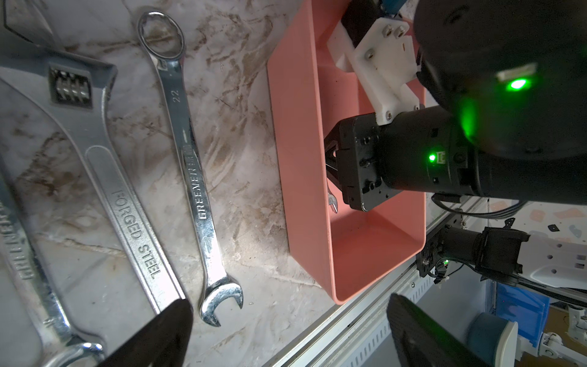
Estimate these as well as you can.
the slim wrench @ (221, 287) lateral position vs fingertips (inches): left 3
the large silver adjustable wrench @ (66, 82) lateral position vs fingertips (inches): left 6
the salmon-pink storage box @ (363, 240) lateral position vs fingertips (inches): right 4
the slim wrench @ (221, 287) ahead of fingertips along the gripper's pointing direction (inches): 3
axial distance tip to the salmon-pink storage box (inches): 6
TCP approach distance the large silver adjustable wrench @ (66, 82) (inches): 3
gripper-frame up/down to the large silver adjustable wrench @ (66, 82) (inches): up 3
